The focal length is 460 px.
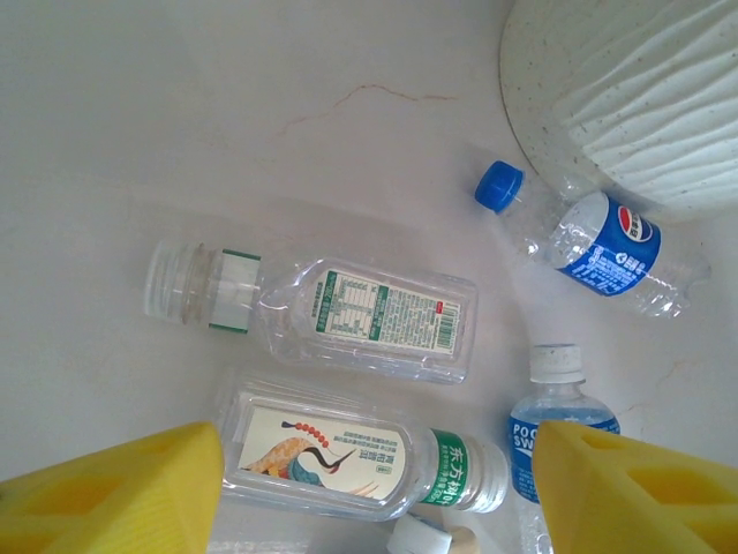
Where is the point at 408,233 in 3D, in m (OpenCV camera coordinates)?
(0.025, -0.027, 0.289)

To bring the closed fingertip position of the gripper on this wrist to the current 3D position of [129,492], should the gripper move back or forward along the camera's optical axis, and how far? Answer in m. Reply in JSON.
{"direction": "back", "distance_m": 0.028}

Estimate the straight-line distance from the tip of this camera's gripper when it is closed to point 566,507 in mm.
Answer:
37

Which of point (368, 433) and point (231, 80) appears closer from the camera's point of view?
point (368, 433)

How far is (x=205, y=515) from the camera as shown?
3.42 inches

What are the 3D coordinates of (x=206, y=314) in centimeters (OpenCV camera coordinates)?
(-7.4, 1.7, 20.6)

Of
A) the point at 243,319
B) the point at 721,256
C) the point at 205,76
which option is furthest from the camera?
the point at 721,256

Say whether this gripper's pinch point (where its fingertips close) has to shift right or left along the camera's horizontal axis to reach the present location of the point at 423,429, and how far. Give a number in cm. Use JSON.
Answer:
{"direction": "right", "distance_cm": 2.6}

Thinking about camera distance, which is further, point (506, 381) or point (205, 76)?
point (506, 381)

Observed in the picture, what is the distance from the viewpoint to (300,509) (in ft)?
0.65

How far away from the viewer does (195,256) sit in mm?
207

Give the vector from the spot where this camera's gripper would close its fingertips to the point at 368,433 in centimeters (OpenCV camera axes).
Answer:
(-0.2, 3.7, 11.5)

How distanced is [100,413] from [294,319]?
11.3cm

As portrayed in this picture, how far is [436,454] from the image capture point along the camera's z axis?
0.23m

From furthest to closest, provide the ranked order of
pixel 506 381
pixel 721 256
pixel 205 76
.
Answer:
pixel 721 256
pixel 506 381
pixel 205 76

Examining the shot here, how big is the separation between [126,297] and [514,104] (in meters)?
0.27

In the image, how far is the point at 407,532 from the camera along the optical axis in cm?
23.6

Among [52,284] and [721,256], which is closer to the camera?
[52,284]

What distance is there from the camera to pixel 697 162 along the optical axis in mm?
236

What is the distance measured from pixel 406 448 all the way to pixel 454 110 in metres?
0.22

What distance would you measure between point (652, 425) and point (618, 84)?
24.9 cm

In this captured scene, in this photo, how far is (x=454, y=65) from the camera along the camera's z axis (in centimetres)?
31.4

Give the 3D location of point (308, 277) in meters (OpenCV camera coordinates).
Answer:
(-0.028, 0.001, 0.210)

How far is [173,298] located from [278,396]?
6.4 cm

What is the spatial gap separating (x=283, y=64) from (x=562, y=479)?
26.9 centimetres

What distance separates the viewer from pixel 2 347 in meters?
0.21

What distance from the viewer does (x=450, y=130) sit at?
307mm
